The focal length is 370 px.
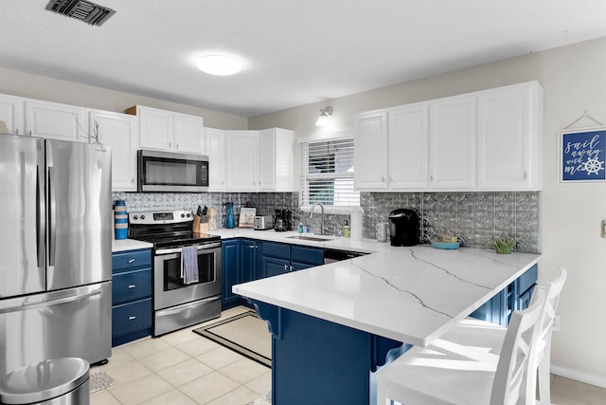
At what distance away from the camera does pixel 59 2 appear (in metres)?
2.11

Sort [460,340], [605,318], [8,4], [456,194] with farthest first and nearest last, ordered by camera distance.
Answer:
[456,194] → [605,318] → [8,4] → [460,340]

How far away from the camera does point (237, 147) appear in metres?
4.63

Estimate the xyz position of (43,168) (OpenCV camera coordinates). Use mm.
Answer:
(-1809, -237, 2541)

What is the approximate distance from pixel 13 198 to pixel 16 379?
1.69 meters

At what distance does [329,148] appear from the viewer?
14.3ft

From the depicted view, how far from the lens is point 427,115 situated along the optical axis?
10.1 ft

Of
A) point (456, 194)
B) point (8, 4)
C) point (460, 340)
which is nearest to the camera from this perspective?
point (460, 340)

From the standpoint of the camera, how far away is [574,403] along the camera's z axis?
2355mm

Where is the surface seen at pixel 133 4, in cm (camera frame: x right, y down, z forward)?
(-100, -116, 214)

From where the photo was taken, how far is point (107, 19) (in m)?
2.32

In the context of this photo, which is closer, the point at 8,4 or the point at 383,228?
the point at 8,4

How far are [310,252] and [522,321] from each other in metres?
2.46

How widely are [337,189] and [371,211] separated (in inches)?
23.1

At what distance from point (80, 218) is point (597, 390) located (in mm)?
3893

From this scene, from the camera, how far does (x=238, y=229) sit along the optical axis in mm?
4812

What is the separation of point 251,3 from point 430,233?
95.9 inches

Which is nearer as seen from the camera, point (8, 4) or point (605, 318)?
point (8, 4)

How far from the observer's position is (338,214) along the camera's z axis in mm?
4191

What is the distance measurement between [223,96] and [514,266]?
3.29m

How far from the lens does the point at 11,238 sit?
7.98ft

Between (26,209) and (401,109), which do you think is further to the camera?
(401,109)

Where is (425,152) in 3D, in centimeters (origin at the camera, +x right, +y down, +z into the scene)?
(104, -42, 309)
